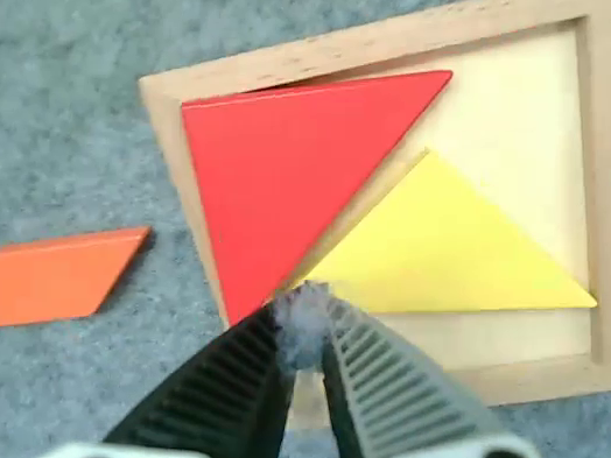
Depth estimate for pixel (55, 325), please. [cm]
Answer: About 18.5 cm
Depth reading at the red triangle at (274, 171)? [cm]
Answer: About 14.6 cm
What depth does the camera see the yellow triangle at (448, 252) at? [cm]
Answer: About 15.5 cm
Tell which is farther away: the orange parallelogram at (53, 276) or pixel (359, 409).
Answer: The orange parallelogram at (53, 276)
